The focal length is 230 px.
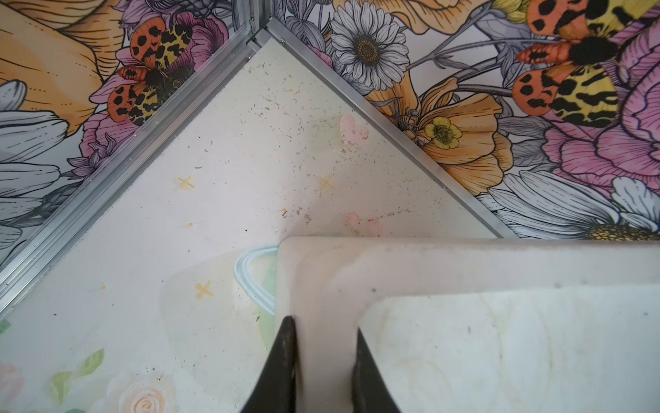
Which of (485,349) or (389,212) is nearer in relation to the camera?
(485,349)

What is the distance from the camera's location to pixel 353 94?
1.245 feet

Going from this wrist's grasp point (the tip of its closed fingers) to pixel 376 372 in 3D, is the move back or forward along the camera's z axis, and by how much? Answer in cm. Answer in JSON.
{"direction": "back", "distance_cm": 2.5}

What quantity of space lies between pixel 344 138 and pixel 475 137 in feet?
0.603

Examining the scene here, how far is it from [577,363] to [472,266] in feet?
0.393

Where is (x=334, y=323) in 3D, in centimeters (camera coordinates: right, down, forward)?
(0.3, 3.9, 7.9)

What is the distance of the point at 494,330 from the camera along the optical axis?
12.9 centimetres

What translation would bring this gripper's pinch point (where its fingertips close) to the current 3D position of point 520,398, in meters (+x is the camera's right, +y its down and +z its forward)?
(0.110, 0.054, 0.035)

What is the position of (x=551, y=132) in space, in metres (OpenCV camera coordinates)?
(0.255, -0.072, 0.259)

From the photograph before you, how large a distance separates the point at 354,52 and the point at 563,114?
0.260 m

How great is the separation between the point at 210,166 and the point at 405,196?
29.1cm

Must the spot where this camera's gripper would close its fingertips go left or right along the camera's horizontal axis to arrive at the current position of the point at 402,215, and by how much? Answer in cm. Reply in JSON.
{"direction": "right", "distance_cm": 12.1}

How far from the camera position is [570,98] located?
0.745ft

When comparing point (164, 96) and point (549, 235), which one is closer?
point (164, 96)

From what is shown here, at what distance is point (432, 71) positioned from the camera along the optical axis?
0.290 m

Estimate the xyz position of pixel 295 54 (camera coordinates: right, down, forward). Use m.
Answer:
(-0.047, -0.221, 0.373)

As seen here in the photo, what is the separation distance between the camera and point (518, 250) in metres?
0.100

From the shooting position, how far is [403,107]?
0.360 meters

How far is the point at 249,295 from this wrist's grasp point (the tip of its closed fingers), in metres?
0.236

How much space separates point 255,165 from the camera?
1.080 feet

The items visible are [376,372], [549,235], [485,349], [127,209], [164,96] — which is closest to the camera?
[376,372]

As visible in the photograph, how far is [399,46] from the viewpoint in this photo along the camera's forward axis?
0.963 ft

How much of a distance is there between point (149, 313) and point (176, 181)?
154mm

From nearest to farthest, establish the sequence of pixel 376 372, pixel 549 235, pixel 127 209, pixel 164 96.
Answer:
pixel 376 372, pixel 127 209, pixel 164 96, pixel 549 235

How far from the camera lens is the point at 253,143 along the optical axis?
0.334 m

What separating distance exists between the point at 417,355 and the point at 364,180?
0.257 meters
